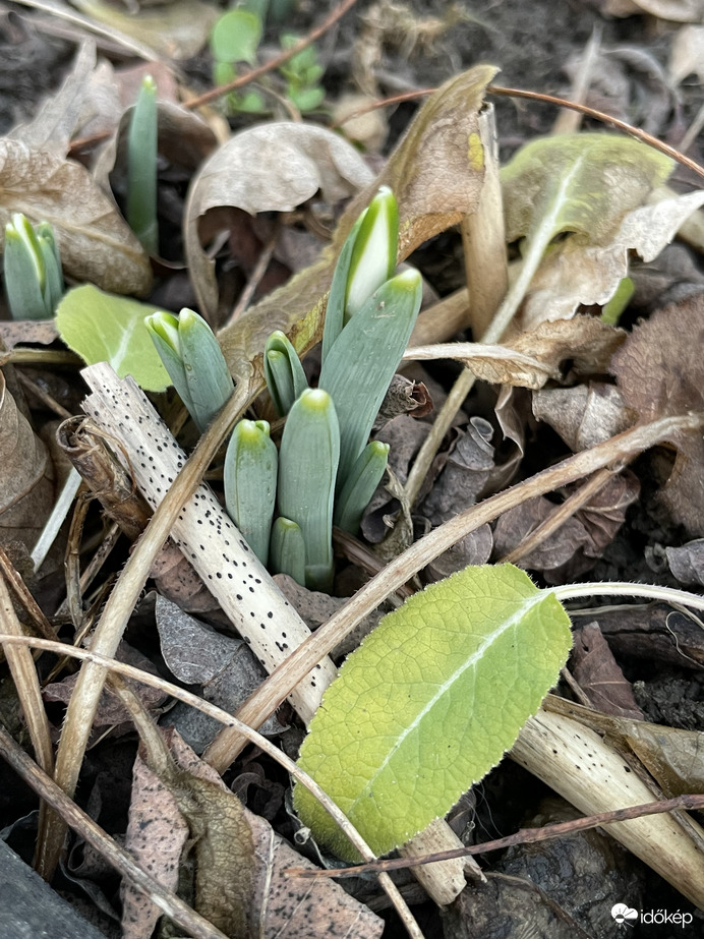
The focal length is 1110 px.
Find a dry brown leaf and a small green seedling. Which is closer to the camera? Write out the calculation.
Dry brown leaf: at (423, 212), depth ~ 19.4 cm
Small green seedling: at (143, 167), depth ~ 22.7 cm
Comparison: 19.4 < 22.7
Closer: dry brown leaf
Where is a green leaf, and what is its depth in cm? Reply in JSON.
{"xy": [430, 703], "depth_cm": 16.7}
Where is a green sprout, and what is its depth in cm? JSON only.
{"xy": [332, 407], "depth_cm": 16.3}
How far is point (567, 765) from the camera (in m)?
0.18
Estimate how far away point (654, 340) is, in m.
0.20
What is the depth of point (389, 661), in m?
0.17
